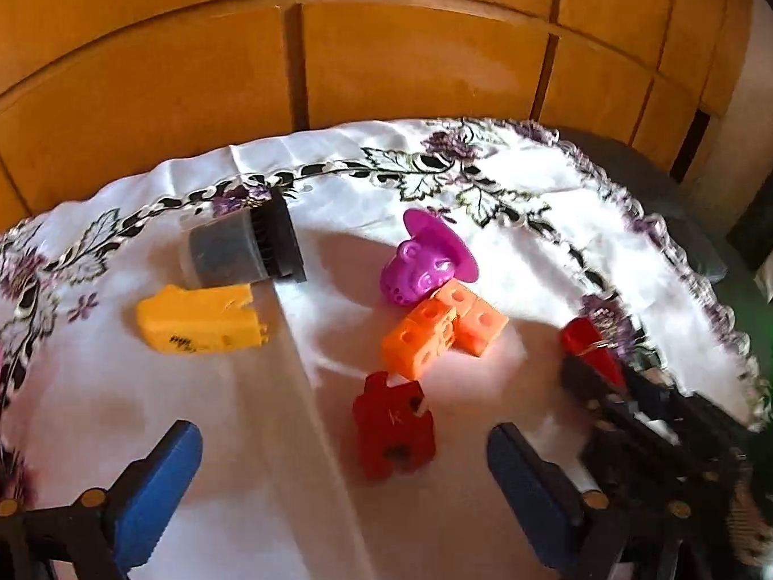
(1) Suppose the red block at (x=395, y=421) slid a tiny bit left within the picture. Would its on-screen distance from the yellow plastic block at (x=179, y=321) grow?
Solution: no
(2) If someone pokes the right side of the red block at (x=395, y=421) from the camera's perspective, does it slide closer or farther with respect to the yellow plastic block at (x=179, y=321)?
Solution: closer
